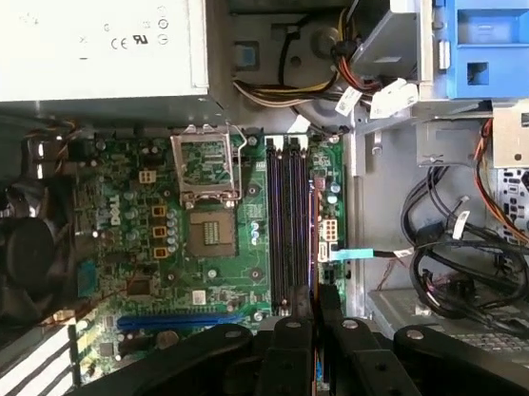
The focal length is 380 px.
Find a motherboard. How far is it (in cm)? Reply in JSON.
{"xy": [191, 251], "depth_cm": 33.2}
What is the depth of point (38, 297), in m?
0.238
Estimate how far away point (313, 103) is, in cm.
34.2
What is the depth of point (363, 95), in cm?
31.4
